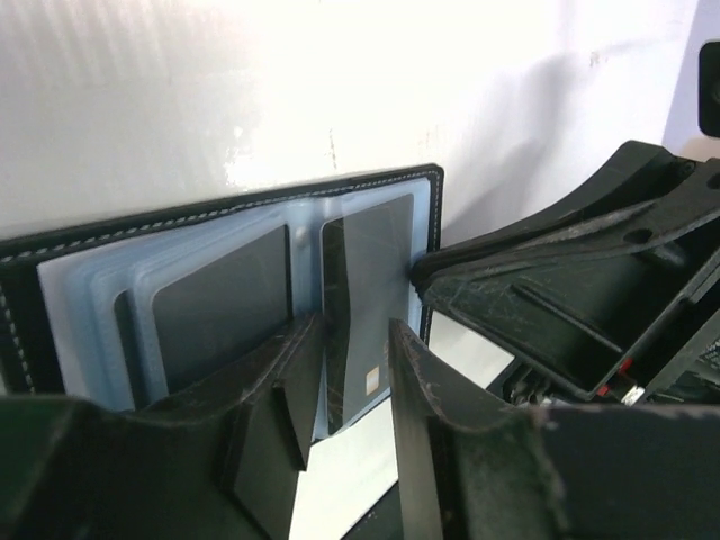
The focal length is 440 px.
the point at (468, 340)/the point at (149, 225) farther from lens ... point at (468, 340)
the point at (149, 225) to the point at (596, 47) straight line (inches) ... 11.4
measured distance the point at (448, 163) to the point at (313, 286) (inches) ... 3.4
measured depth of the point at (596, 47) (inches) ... 10.7
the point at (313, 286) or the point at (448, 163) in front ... point at (313, 286)
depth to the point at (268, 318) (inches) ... 5.1
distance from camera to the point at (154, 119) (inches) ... 3.9
